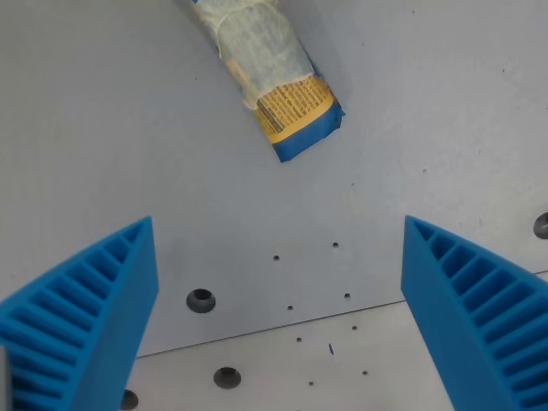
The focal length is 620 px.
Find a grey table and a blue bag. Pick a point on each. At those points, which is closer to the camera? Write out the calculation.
Grey table: pixel (67, 108), depth ≈ 33.3 cm
Blue bag: pixel (263, 62), depth ≈ 29.7 cm
Compare the depths: 29.7 < 33.3
Closer: blue bag
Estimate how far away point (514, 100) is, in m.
0.333
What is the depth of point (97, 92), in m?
0.329
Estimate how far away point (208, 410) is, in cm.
42.3
